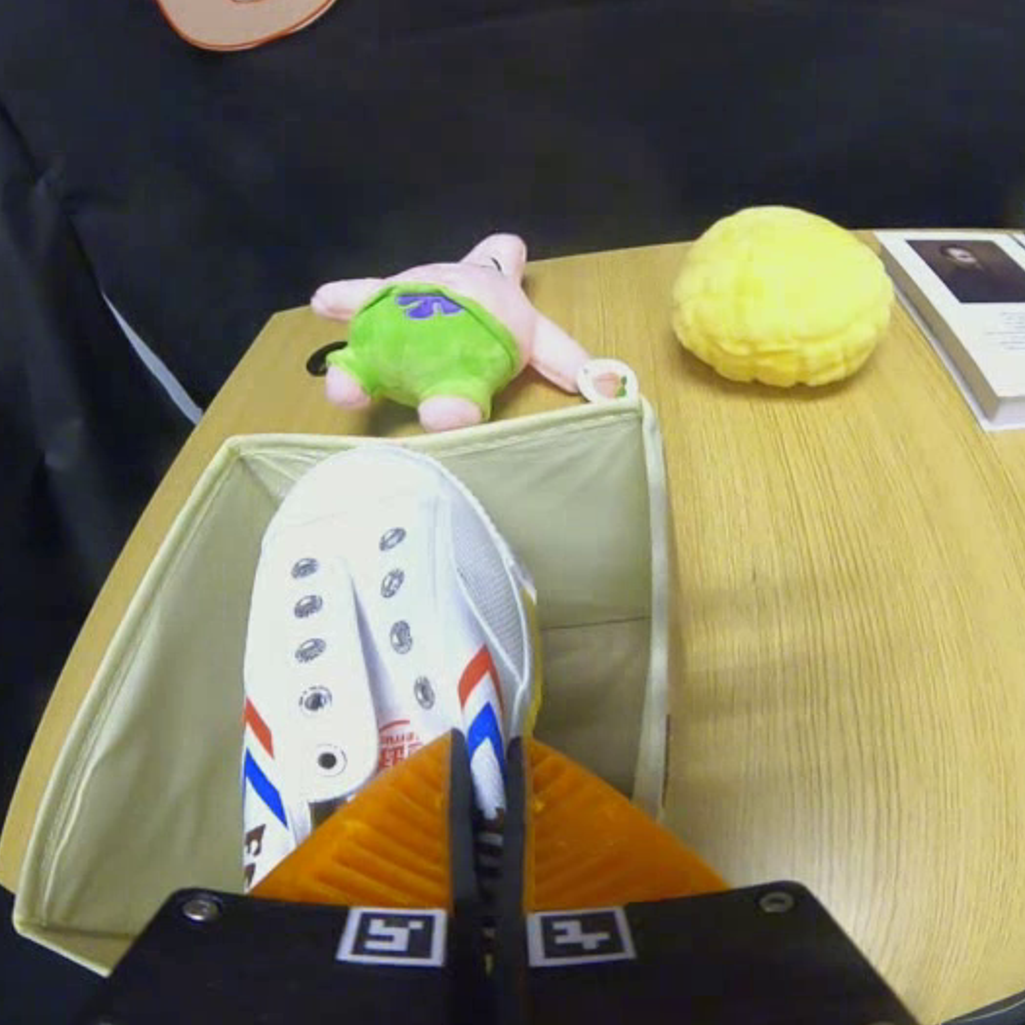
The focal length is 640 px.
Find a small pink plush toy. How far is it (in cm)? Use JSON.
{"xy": [450, 328], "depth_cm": 41.9}
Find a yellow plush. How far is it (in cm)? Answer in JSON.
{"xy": [779, 289], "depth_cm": 36.2}
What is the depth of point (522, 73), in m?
0.568
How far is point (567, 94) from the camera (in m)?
0.582
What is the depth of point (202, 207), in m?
0.735
